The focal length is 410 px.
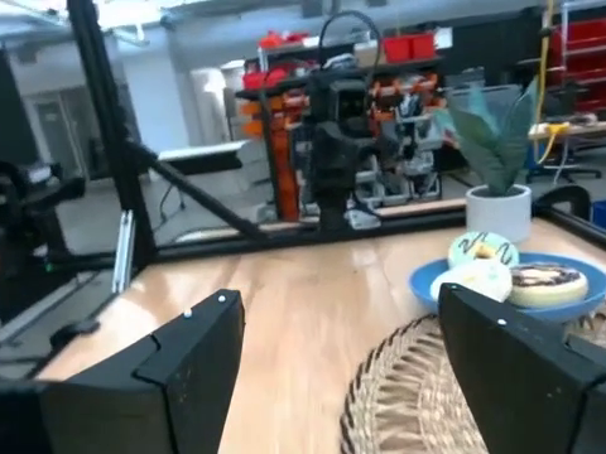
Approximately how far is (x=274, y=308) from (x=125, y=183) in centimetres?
38.0

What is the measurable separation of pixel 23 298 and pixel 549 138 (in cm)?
366.4

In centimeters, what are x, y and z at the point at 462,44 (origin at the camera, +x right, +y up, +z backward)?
(160.2, 183.1, -409.1)

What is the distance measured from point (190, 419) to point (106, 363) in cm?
1.6

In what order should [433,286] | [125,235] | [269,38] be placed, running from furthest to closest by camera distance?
[269,38] → [125,235] → [433,286]

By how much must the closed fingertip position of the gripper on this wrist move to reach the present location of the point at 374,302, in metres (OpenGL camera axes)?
(0.079, -0.076, -0.407)

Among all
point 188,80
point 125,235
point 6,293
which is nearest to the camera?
point 125,235

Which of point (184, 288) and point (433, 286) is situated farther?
point (184, 288)

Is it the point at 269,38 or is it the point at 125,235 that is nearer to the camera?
the point at 125,235

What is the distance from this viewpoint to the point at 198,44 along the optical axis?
4.819 metres

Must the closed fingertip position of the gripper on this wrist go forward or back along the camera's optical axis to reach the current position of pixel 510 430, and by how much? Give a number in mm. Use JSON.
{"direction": "back", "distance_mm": 33}

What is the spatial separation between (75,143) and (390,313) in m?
5.102

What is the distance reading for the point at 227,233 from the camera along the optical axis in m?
0.838

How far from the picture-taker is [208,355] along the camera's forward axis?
0.074 metres

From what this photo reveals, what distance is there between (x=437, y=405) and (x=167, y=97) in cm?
533.7

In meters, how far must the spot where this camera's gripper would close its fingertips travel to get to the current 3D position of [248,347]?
0.374

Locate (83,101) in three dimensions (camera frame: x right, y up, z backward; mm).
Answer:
(-2497, 1432, -4648)

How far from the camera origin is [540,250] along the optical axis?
0.587 m

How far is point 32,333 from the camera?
2.707 m

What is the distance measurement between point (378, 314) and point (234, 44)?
16.107 ft

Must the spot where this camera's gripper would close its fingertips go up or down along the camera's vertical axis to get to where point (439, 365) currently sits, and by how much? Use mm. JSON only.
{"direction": "down", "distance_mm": 107}

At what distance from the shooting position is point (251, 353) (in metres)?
0.442

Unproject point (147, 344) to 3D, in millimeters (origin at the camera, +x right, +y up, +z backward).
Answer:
(-26, -20, -69)

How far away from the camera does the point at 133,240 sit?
0.722 metres

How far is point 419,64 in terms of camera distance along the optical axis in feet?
7.028

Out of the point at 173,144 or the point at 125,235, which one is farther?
the point at 173,144

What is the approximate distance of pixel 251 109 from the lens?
2758 mm
